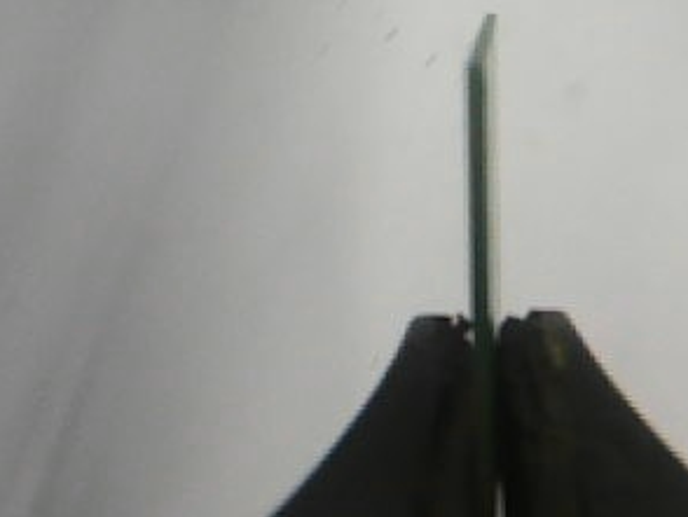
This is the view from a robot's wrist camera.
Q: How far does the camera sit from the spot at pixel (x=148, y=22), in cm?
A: I'd say 33.4 centimeters.
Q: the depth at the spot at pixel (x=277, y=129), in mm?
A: Around 322 millimeters.
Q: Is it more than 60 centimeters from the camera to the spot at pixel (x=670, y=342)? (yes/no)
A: No.
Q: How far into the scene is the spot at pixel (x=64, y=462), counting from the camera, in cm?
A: Maybe 30.3 centimeters.
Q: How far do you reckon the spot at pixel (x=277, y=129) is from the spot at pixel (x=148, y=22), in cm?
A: Looks like 5.1 centimeters.
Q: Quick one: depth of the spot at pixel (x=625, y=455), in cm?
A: Close to 9.0 centimeters.
